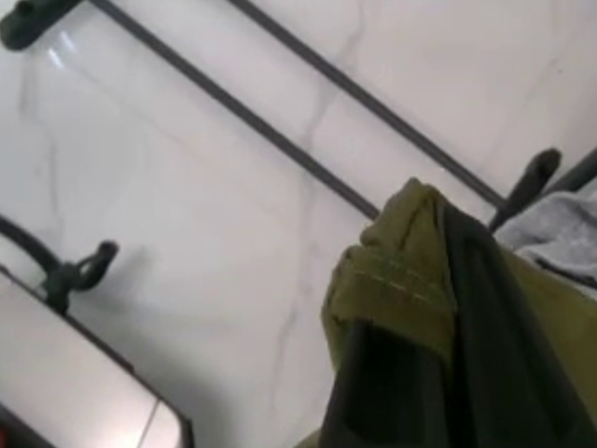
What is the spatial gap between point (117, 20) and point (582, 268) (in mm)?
808

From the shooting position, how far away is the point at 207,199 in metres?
1.01

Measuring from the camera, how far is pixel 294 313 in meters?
0.97

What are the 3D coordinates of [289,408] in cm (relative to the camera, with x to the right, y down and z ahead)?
(-1.1, 24.6, 93.1)

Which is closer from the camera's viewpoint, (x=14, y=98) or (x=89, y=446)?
(x=89, y=446)

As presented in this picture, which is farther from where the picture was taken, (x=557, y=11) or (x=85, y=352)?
(x=557, y=11)

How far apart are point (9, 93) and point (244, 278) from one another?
16.40 inches

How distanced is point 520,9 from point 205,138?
1.955ft

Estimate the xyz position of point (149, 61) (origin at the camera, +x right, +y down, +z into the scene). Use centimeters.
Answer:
(-21.7, -24.0, 106.5)

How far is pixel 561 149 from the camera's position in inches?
43.76

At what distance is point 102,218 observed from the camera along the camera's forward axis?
98.2 centimetres

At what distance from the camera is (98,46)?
3.483 feet

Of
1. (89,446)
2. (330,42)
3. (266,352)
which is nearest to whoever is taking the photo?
(89,446)

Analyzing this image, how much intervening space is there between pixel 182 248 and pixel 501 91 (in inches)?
22.59

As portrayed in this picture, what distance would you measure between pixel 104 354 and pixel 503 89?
30.59 inches

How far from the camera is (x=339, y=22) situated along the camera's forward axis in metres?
1.13

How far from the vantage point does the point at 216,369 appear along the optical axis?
939 millimetres

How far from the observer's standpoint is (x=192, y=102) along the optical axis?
41.48 inches

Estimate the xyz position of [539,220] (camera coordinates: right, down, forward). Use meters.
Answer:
(0.205, -0.003, 0.577)

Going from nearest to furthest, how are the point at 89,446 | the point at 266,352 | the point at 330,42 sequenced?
the point at 89,446 → the point at 266,352 → the point at 330,42

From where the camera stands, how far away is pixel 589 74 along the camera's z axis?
3.831ft

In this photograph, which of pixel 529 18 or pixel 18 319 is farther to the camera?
pixel 529 18

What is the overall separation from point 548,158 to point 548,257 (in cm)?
56.5
